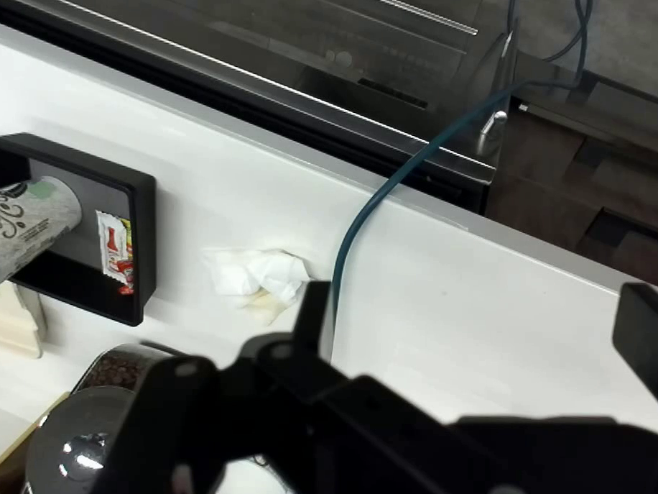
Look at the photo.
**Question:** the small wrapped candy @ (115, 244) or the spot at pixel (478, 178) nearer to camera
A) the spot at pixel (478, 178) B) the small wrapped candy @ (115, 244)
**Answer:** A)

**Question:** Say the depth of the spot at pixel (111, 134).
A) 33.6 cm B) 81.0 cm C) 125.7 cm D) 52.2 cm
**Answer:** D)

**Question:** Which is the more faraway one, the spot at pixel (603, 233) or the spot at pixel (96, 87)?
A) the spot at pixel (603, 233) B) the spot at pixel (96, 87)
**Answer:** A)

